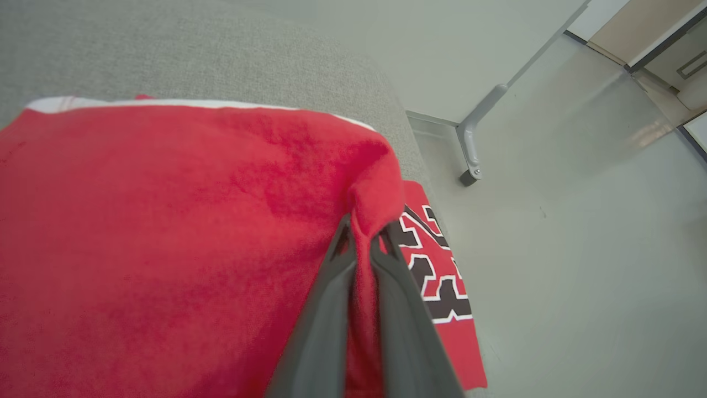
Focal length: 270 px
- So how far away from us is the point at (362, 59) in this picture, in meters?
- Depth: 0.313 m.
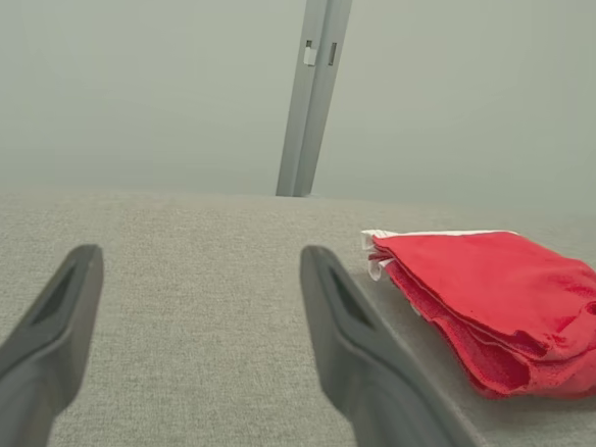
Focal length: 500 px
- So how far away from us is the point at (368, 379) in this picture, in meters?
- Depth: 0.082 m.
